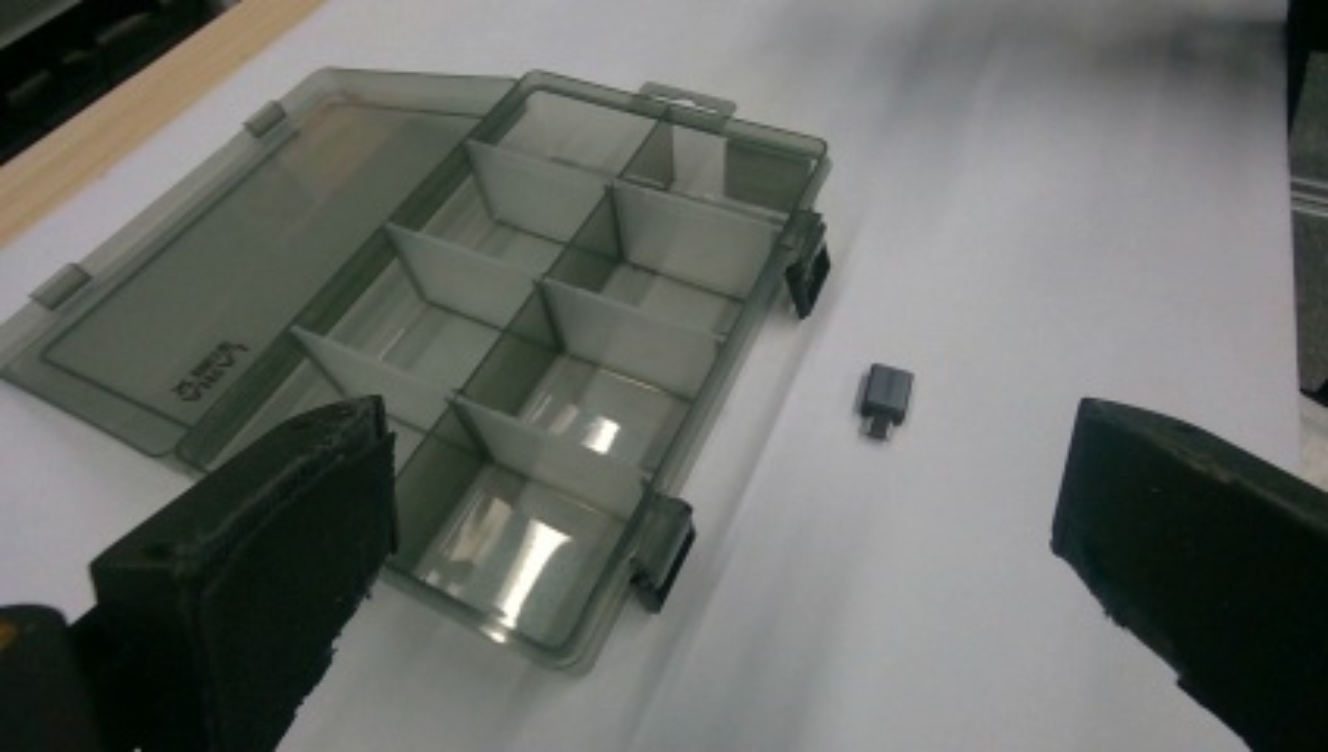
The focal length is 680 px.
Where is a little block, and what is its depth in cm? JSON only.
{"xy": [887, 396], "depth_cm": 22.7}
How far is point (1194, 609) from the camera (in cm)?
7.0
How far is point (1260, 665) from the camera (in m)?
0.064
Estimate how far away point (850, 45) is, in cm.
35.1
